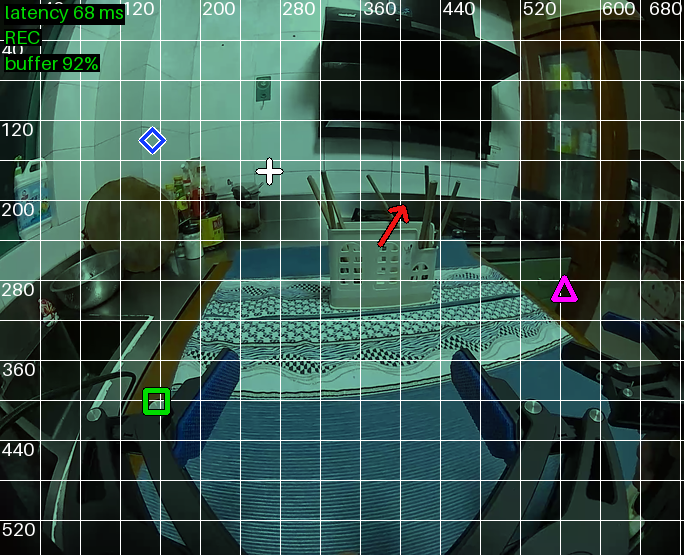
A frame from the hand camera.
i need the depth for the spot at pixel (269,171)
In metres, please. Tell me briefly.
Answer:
The spot at pixel (269,171) sits 1.119 m from the camera.
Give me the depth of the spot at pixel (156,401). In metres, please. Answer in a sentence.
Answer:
The spot at pixel (156,401) is at a depth of 0.063 m.
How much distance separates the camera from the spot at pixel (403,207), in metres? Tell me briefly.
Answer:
The depth of the spot at pixel (403,207) is 1.262 m.
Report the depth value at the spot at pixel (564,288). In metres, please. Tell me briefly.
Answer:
The depth of the spot at pixel (564,288) is 1.013 m.
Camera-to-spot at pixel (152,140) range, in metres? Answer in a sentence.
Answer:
The spot at pixel (152,140) lies at roughly 0.660 m from the camera.
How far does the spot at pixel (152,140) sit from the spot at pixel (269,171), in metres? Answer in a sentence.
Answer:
A string stretched from the spot at pixel (269,171) to the spot at pixel (152,140) would measure 0.570 m.
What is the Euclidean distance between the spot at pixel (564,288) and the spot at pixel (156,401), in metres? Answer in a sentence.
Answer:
The spot at pixel (156,401) lies at a distance from the spot at pixel (564,288) of about 1.529 m.
